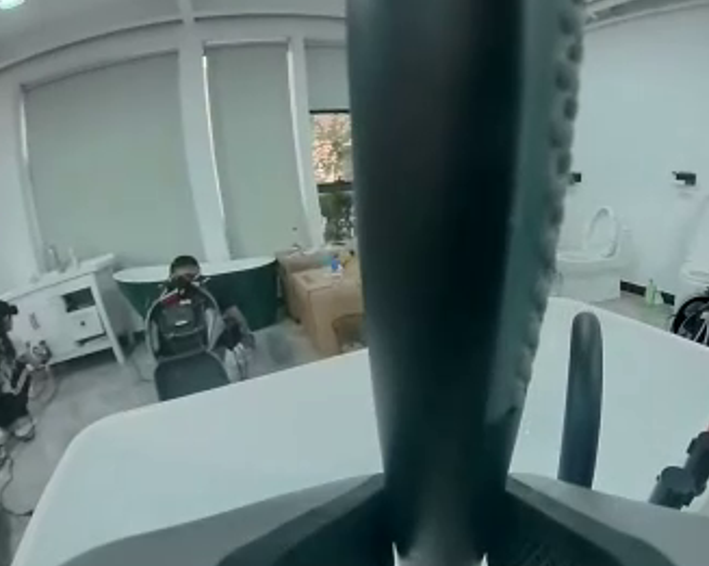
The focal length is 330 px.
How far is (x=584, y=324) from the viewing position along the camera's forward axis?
0.23 metres

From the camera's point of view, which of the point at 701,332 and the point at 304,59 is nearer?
the point at 701,332

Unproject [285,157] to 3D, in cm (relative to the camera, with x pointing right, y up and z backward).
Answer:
(-86.9, 150.7, -398.1)

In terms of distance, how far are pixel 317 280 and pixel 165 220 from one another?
7.572 ft

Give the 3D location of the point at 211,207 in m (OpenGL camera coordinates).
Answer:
(-1.616, 0.848, -3.716)

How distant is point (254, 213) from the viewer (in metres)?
4.00

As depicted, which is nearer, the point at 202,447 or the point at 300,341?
the point at 202,447

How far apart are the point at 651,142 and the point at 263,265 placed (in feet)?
13.38

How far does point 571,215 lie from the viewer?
3.54 m

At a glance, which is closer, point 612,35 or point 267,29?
point 612,35

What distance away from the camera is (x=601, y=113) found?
2.85 meters

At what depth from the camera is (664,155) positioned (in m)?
2.23

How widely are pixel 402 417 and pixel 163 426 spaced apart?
2.977ft

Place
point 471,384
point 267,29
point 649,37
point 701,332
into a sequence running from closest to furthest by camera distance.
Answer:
point 471,384, point 701,332, point 649,37, point 267,29

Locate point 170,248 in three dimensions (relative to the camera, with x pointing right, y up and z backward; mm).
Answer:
(-2091, 405, -3699)

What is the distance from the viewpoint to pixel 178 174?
3.60 meters

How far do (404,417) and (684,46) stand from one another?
161.70 inches

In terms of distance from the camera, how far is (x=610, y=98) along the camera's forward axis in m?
2.69

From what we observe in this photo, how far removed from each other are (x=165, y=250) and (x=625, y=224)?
5.14m

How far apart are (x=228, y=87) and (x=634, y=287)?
517.8 centimetres

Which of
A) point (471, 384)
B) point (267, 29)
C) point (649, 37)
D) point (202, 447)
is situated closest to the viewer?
point (471, 384)

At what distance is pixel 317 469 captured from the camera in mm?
713

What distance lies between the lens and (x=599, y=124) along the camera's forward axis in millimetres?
2899
